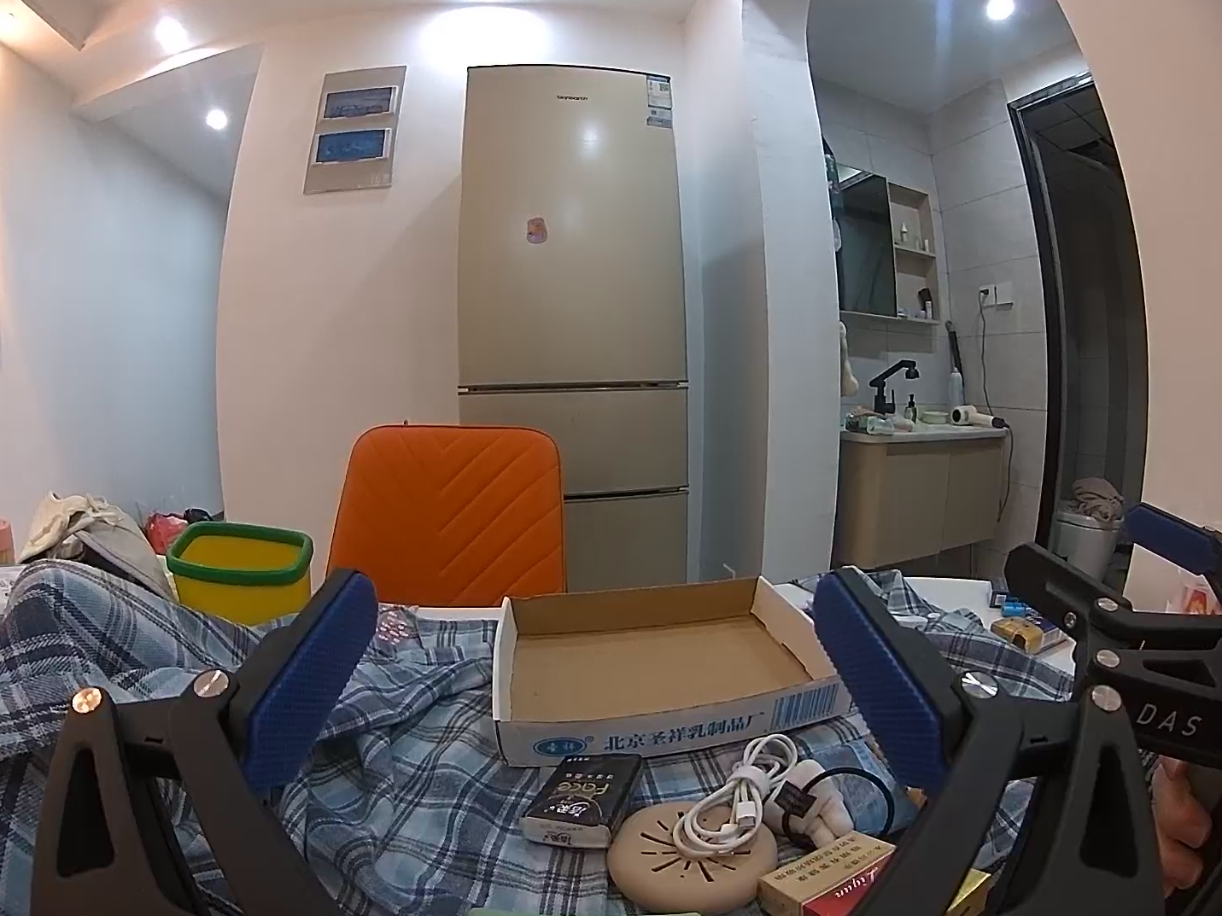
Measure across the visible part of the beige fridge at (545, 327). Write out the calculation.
Actual size ≈ 51.4 cm
Endpoints: (458, 328), (685, 326)
Size in pixels = √((685 − 458)² + (328 − 326)²) = 227 px
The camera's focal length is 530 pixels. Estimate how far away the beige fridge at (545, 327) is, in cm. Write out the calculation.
Distance from the camera = focal length × actual size ÷ size in pixels = 530 × 51.4 ÷ 227 = 120.0 cm
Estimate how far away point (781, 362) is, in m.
1.328
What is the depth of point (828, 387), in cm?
135.5
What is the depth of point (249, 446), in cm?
149.8
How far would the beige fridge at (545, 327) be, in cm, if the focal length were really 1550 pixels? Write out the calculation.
Distance from the camera = focal length × actual size ÷ size in pixels = 1550 × 51.4 ÷ 227 = 351.0 cm
